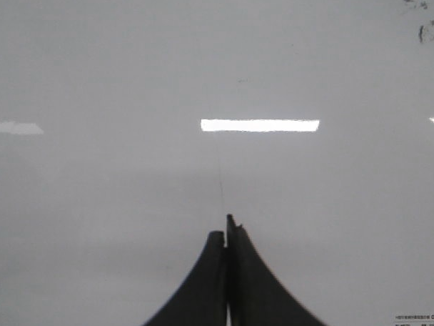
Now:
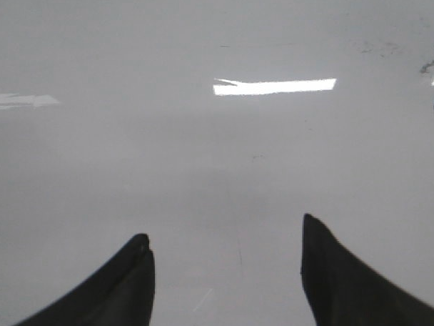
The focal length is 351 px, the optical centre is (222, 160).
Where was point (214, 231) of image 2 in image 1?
[193, 160]
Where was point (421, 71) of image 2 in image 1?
[405, 0]
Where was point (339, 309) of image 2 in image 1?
on the gripper
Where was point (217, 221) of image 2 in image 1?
[197, 149]
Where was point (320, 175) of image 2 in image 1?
[305, 99]
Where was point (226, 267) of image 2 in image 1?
[205, 199]
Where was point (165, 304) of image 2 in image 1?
[135, 241]
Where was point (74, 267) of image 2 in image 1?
[37, 198]
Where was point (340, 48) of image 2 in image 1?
out of view
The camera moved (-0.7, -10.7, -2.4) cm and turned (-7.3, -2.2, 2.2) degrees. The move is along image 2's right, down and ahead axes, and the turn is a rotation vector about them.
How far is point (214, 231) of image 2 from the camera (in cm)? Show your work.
Same point in image 1: (193, 160)
Lens distortion: small
With the camera's turn undone = (193, 160) rotated by (7.3, 2.2, -2.2) degrees = (206, 116)
Parallax in y = 116 − 231 = -115 px
Pixels from centre = 116 − 160 = -44 px
Depth = (focal length × move down − pixels from centre × move ahead) / parallax = (351 × (-10.7) − (-44) × (-2.4)) / (-115) = (-3755.7 − 105.6) / (-115) = -3861.3 / (-115) = 33.6 cm
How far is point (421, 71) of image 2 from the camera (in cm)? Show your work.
Same point in image 1: (405, 0)
Lens distortion: small
With the camera's turn undone = (405, 0) rotated by (7.3, 2.2, -2.2) degrees = (429, -70)
Parallax in y = -70 − 71 = -141 px
Pixels from centre = -70 − 160 = -230 px
Depth = (focal length × move down − pixels from centre × move ahead) / parallax = (351 × (-10.7) − (-230) × (-2.4)) / (-141) = (-3755.7 − 552) / (-141) = -4307.7 / (-141) = 30.6 cm
